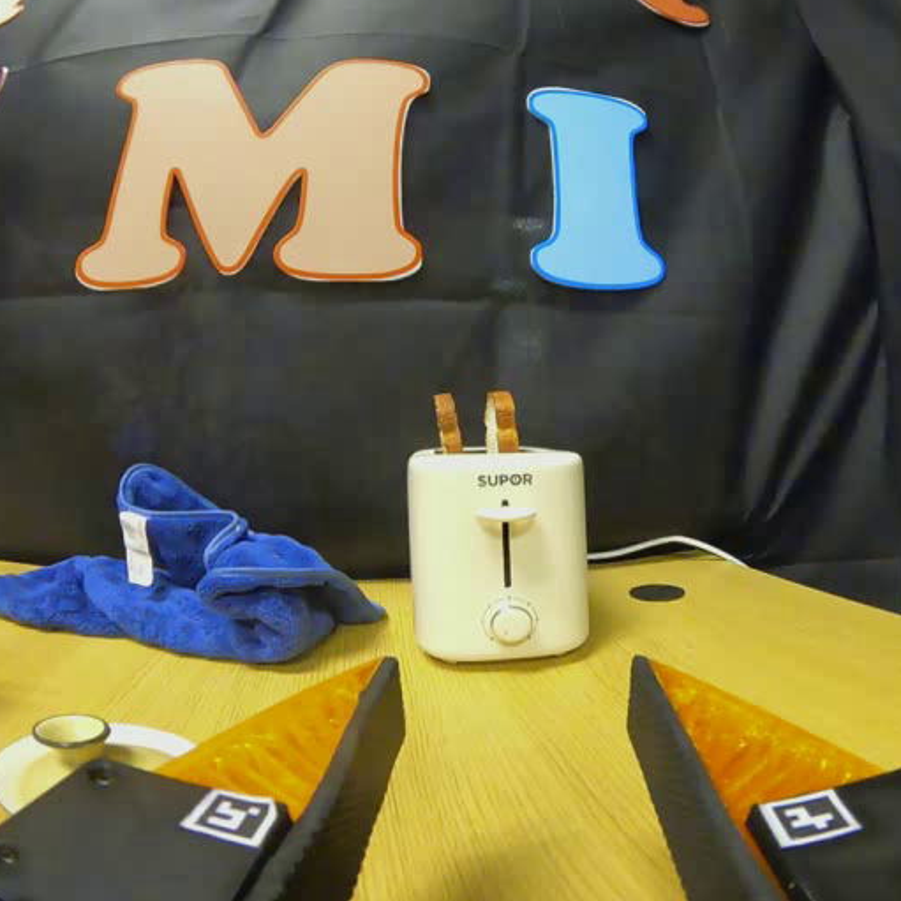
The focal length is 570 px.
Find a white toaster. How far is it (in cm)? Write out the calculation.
Location: (499, 543)
Endpoints: (411, 557), (585, 551)
Span in pixels = √((585 − 411)² + (557 − 551)²) = 174 px
True span ≈ 11.9 cm
Depth = focal length × true span / span in pixels = 570 × 11.9 / 174 = 39.0 cm
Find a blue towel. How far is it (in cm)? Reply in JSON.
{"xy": [240, 600], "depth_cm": 33.6}
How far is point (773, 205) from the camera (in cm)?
66.9
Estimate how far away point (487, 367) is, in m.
0.604
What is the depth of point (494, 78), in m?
0.587
